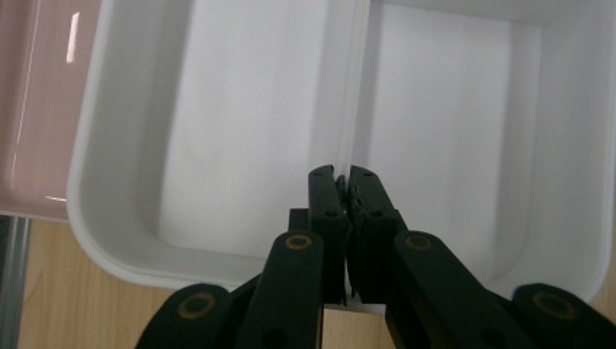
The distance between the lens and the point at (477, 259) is 0.175 meters.
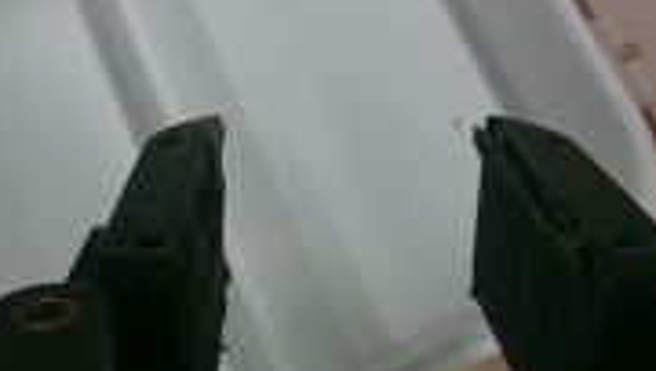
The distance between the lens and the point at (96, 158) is 0.192 meters.
